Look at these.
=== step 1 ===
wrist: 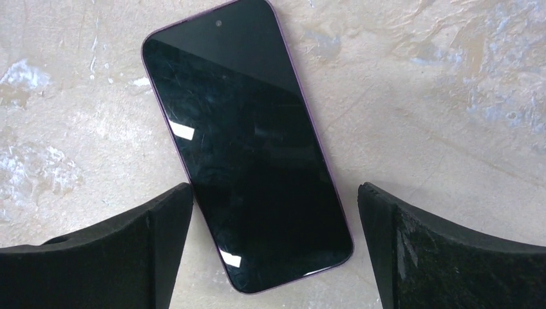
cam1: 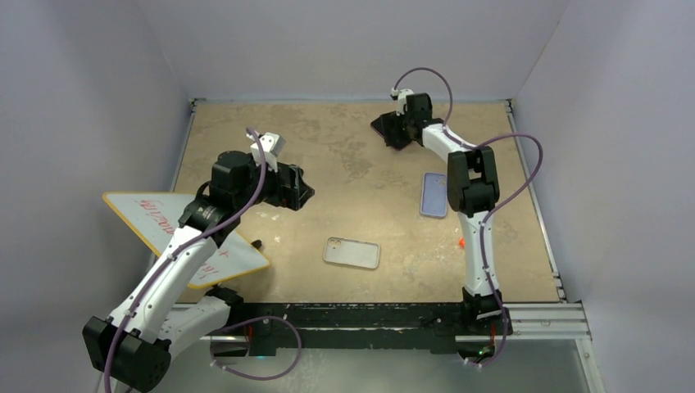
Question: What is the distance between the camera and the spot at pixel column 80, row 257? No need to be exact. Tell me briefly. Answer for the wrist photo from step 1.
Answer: Estimated at 0.06m.

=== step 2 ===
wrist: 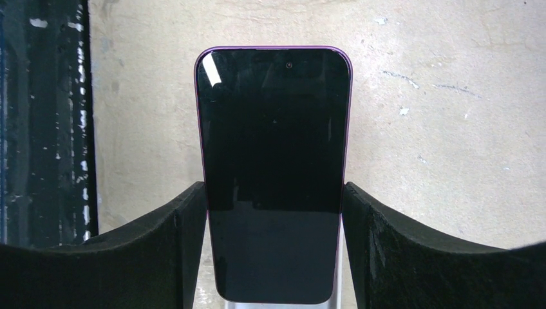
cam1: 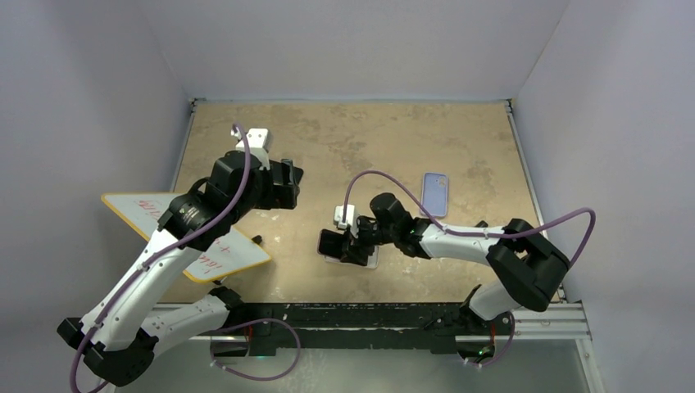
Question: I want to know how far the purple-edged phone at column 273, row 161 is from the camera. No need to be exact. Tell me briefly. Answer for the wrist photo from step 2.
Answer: The camera is 0.13m from the purple-edged phone at column 273, row 161.

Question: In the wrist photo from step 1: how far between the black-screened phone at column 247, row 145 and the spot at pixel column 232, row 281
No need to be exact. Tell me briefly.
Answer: Just about 0.08m.

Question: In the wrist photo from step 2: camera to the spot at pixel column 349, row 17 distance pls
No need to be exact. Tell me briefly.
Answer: Somewhere near 0.21m.

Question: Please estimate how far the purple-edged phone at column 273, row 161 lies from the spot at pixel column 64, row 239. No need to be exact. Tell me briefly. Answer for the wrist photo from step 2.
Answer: About 0.17m.

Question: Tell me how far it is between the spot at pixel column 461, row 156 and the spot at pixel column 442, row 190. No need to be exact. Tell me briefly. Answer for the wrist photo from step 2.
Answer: About 0.03m.

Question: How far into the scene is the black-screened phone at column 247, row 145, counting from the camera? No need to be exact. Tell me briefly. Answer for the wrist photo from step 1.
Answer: It's roughly 0.15m from the lens.

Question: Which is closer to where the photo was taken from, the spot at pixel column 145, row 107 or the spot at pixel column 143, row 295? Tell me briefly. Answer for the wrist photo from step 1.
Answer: The spot at pixel column 143, row 295 is nearer.

